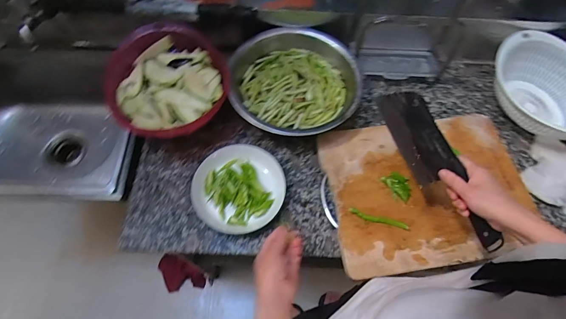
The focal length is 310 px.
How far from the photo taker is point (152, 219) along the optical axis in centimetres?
57.3

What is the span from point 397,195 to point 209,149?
1.248 feet

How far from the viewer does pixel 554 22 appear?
69.0cm

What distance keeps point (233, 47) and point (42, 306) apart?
46.47 inches

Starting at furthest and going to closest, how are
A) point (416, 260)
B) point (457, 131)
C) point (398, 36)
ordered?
point (398, 36) > point (457, 131) > point (416, 260)

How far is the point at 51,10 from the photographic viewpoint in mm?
661

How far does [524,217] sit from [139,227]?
595mm

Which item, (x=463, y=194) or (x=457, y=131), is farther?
(x=457, y=131)

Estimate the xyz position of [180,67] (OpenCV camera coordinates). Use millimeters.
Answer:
(-211, -189, 647)

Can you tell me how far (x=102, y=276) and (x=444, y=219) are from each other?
1.220 m

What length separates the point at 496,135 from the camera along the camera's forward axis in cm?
67.7

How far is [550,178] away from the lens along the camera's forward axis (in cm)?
62.4

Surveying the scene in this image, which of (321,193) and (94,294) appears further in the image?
(94,294)

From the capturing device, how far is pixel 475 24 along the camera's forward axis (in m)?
0.692

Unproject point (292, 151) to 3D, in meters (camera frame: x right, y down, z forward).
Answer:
(0.019, -0.016, 0.653)

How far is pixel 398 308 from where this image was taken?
239mm

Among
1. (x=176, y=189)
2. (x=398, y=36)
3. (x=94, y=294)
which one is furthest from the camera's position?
(x=94, y=294)

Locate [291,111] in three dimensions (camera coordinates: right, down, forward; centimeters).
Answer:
(1.8, -9.8, 63.8)

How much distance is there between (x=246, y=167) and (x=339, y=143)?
0.195m

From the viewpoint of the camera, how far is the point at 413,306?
0.234m

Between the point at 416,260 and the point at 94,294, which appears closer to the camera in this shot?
the point at 416,260

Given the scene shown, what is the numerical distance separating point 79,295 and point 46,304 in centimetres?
11.1

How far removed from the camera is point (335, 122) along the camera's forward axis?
1.924ft
